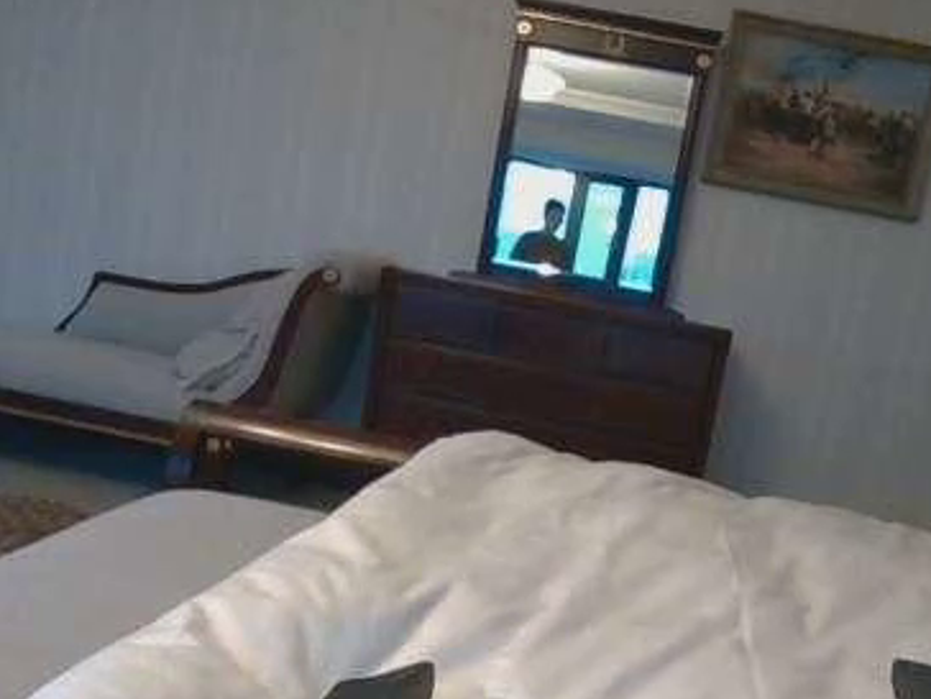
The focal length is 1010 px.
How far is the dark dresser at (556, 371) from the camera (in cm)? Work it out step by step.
Actual span ≈ 113.8 cm
Edges: (374, 348), (716, 392)
Span in the image = √((716 - 374)² + (392 - 348)²) = 345 px
Depth = focal length · actual span / span in the image = 1010 · 113.8 / 345 = 333.2 cm
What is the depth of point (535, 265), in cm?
372.2
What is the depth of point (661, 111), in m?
3.632
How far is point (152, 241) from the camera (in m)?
3.792
